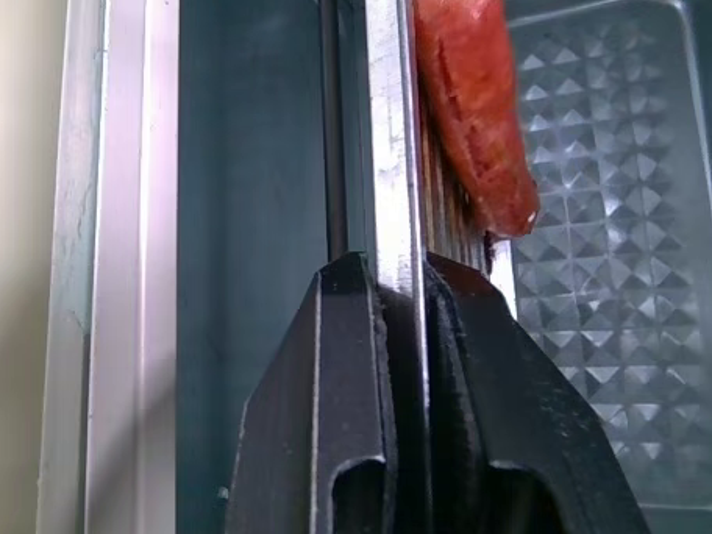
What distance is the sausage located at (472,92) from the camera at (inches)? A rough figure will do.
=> The camera is 4 in from the sausage located at (472,92).
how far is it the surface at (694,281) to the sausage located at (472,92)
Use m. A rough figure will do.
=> I get 0.18 m.
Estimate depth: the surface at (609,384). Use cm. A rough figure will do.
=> Somewhere near 25 cm.
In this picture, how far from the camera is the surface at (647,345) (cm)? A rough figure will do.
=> Estimated at 25 cm.
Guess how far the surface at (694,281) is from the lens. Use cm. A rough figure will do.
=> Estimated at 25 cm.
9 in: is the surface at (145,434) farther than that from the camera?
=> No
